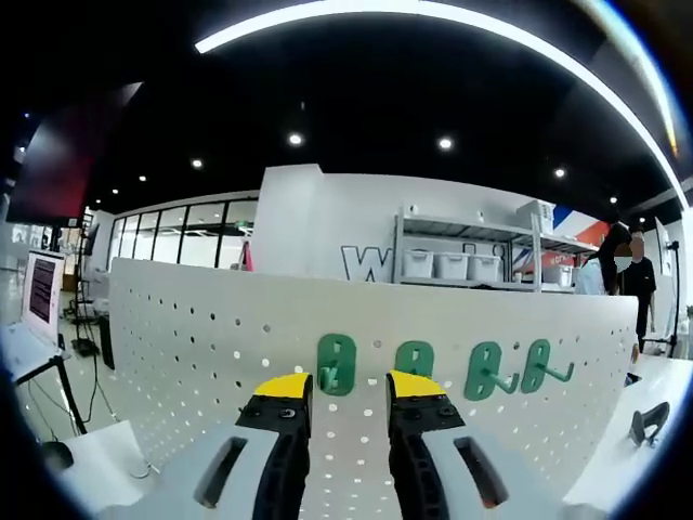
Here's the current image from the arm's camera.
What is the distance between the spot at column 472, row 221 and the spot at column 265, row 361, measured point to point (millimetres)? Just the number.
2267
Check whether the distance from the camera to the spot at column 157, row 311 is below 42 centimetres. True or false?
True
